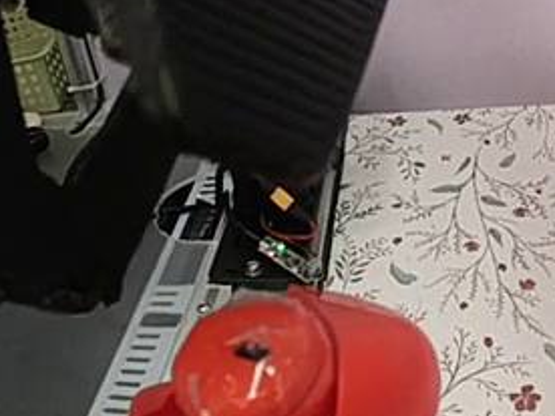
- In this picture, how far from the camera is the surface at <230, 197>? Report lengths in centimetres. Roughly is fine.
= 58
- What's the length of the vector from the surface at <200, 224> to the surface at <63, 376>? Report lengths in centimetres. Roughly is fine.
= 18
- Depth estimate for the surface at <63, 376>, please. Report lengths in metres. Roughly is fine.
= 0.45
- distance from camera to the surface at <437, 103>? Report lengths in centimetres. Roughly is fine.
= 74
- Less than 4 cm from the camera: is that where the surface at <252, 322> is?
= No.
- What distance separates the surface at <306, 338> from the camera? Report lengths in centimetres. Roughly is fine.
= 8
